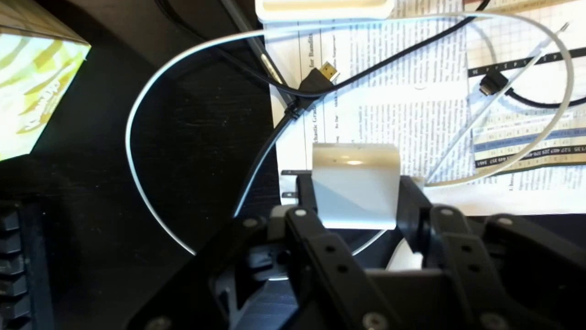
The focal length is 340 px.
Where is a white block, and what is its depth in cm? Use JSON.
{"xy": [355, 187], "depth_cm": 16.0}
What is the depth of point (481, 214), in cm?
28.3
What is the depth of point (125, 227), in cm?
30.6
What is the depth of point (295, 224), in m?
0.119
